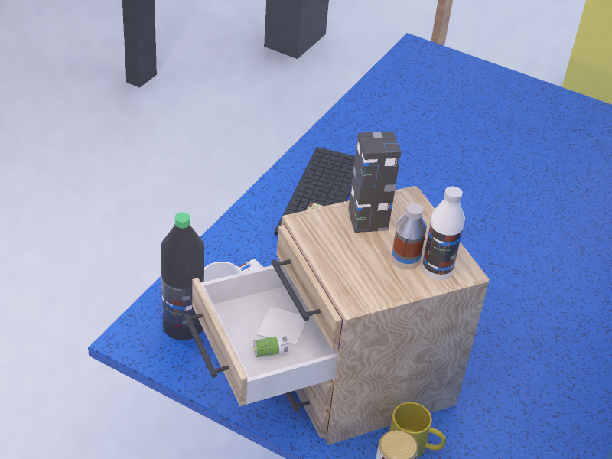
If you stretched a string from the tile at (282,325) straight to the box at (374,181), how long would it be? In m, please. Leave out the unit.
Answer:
0.34
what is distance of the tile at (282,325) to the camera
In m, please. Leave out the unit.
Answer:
2.03
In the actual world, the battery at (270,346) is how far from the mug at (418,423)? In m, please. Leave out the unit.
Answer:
0.35
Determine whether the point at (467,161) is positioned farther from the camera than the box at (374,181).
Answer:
Yes
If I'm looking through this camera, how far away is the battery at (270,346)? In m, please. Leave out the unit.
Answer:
1.95
